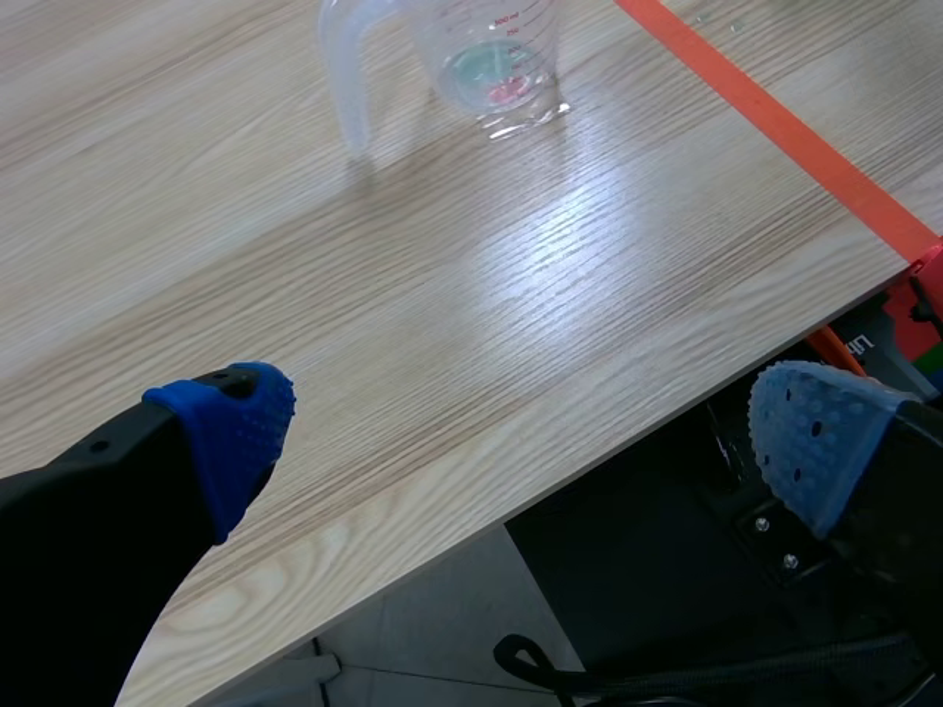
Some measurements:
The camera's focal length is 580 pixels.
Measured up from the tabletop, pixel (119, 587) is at 18.1 cm.
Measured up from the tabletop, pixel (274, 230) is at 0.0 cm.
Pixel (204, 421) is 17.6 cm above the tabletop.
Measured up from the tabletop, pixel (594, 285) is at 0.0 cm.
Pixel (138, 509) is 18.2 cm above the tabletop.
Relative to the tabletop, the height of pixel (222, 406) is 17.3 cm.
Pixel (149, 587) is 17.6 cm above the tabletop.
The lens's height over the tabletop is 25.1 cm.
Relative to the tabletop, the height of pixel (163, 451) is 18.0 cm.
